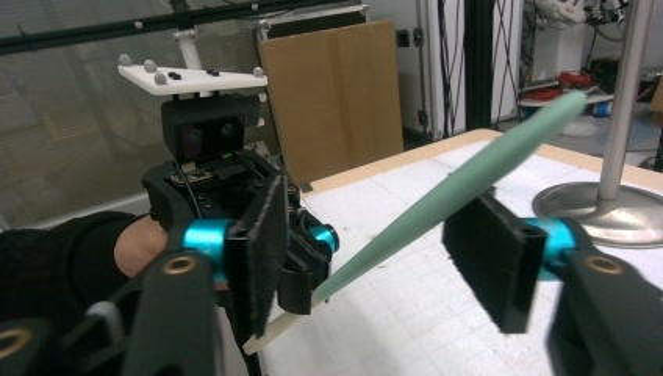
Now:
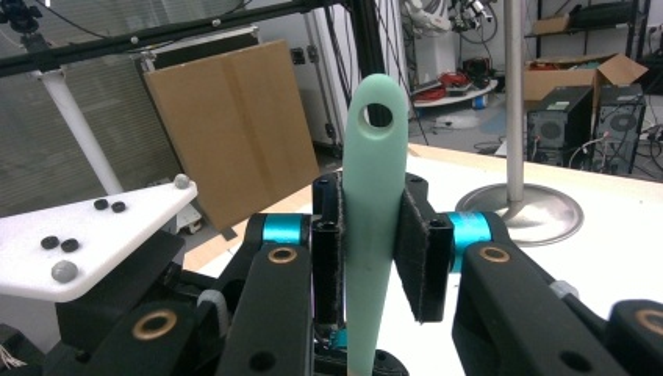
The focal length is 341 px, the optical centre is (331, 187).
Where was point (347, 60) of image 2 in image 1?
[453, 45]
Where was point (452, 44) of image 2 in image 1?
[582, 39]
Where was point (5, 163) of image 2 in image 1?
[142, 109]
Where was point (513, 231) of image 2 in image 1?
[598, 230]
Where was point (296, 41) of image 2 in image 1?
[404, 23]
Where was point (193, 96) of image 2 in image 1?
[296, 67]
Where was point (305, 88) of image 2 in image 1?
[405, 72]
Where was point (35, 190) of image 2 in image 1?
[159, 135]
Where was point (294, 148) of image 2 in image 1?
[383, 129]
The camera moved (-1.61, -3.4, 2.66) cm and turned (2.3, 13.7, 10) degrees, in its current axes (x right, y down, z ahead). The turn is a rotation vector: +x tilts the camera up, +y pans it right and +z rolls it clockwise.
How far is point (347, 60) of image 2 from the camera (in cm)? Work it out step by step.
Same point in image 1: (453, 45)
Lens distortion: small
Without the rotation = (453, 45) rotated by (-2.3, -13.7, -10) degrees = (343, 56)
Disparity in x = 343 − 347 = -4 px, too small to triangulate
Estimated depth ≈ 148.2 cm
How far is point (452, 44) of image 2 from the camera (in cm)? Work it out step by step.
Same point in image 1: (582, 39)
Lens distortion: small
Without the rotation = (582, 39) rotated by (-2.3, -13.7, -10) degrees = (448, 42)
Disparity in x = 448 − 452 = -4 px, too small to triangulate
Estimated depth ≈ 308.3 cm
